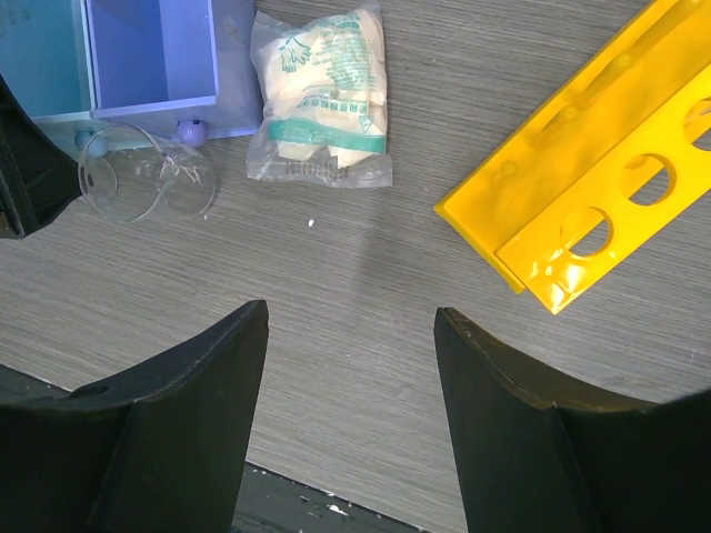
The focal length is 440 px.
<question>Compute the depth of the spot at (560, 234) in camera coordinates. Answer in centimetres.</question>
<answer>18.9 cm.</answer>
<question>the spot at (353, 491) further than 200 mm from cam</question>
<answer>Yes.</answer>
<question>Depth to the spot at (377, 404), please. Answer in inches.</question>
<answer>12.1 in.</answer>
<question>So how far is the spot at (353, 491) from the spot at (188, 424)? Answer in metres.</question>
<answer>0.273 m.</answer>
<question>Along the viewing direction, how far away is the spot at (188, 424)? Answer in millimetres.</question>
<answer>83 mm.</answer>
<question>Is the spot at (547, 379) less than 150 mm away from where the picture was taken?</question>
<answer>Yes.</answer>
